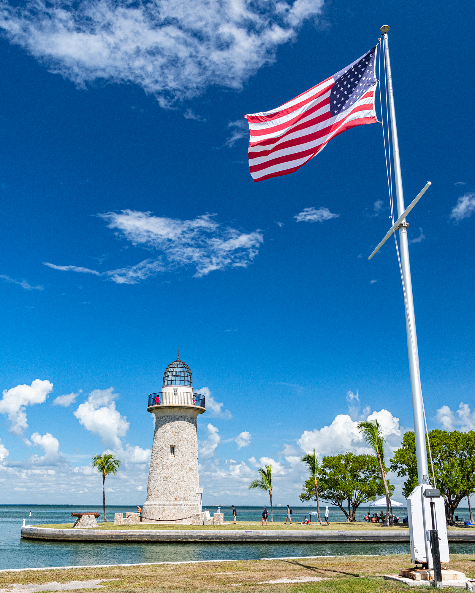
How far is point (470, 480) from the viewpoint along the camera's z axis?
38.8 metres

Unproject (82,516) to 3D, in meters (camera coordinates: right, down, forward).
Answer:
(-10.52, 14.95, 32.50)

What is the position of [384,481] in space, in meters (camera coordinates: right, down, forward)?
(12.69, 15.98, 41.31)

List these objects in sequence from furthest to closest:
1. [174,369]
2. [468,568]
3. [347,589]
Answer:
[174,369] > [468,568] > [347,589]

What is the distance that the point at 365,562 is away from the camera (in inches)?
624

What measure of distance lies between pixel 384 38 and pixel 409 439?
119 feet

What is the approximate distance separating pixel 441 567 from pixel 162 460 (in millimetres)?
27855

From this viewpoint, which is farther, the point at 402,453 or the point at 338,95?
the point at 402,453

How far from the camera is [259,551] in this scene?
24625 millimetres

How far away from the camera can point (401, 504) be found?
41438 mm

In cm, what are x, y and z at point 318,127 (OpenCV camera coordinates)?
(232, -489, 1383)

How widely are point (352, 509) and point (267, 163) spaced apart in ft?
137

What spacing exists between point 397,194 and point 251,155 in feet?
15.0

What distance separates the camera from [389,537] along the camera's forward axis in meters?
29.4

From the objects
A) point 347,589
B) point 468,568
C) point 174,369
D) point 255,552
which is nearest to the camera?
point 347,589

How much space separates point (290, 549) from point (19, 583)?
16156 millimetres

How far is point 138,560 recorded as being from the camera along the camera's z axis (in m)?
21.5

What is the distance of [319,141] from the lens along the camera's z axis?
1354 centimetres

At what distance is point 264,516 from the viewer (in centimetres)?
3872

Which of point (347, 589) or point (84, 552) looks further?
point (84, 552)

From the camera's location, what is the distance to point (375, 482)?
45438mm

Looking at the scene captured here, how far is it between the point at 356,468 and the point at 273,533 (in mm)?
19702

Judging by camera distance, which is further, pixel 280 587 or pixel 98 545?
pixel 98 545
